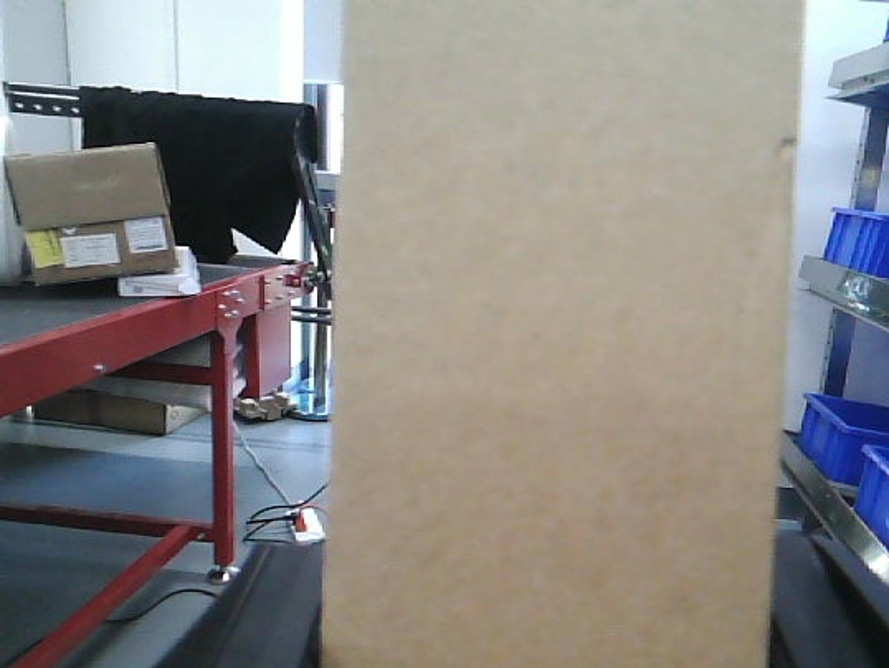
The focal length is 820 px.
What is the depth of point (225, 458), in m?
2.087
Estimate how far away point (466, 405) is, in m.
0.080
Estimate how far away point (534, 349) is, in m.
0.079
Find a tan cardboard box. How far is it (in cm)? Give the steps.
Location: (554, 415)
Edges: (335, 387), (780, 405)
Size in the image = sqrt((780 - 335)**2 + (405 - 387)**2) = 445 px
Physical size ~ 4.4 cm
Depth = focal length * physical size / size in the image = 820 * 4.4 / 445 = 8.1 cm
